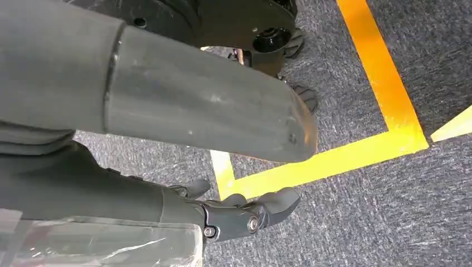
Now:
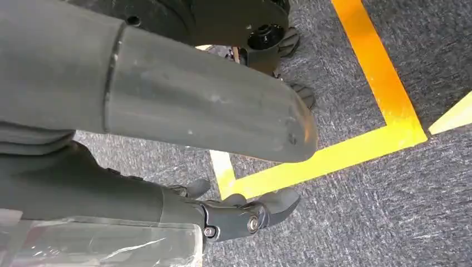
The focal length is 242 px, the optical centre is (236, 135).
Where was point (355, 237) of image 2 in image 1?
[352, 241]
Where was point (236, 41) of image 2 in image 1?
[241, 43]
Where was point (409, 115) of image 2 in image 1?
[412, 122]
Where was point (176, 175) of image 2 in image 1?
[176, 173]
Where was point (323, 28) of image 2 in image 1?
[328, 31]
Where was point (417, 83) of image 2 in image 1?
[420, 90]
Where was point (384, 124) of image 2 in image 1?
[386, 129]
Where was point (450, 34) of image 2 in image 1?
[455, 41]
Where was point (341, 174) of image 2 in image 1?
[341, 178]
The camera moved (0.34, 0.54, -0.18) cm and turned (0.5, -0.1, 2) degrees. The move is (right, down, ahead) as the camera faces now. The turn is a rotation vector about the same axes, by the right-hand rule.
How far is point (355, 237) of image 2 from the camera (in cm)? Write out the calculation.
Match in image 1: (352, 241)
Lens distortion: small
With the camera's turn undone = (352, 241) rotated by (-0.5, 0.1, -2) degrees = (357, 239)
Shift in x = 357 - 355 = 2 px, too small to triangulate
Depth by eye ≈ 51.6 cm
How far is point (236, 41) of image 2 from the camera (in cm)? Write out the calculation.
Match in image 1: (241, 43)
Lens distortion: small
With the camera's turn undone = (241, 43) rotated by (-0.5, 0.1, -2) degrees = (238, 45)
Shift in y = 45 - 41 = 4 px, too small to triangulate
Depth by eye ≈ 28.4 cm
